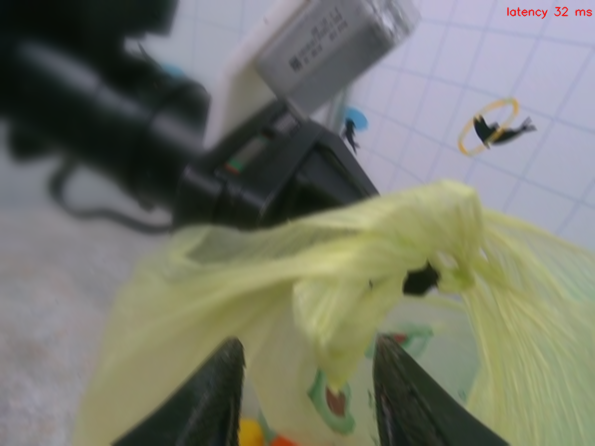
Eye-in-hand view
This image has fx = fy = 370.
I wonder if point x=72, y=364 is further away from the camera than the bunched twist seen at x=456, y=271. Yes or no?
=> Yes.
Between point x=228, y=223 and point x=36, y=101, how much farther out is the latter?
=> 1.1 in.
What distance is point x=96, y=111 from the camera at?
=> 5.6 in.
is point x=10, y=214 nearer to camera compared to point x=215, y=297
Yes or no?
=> No.
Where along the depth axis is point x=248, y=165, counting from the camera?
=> 4.8 in.
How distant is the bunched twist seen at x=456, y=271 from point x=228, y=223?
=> 3.6 in.
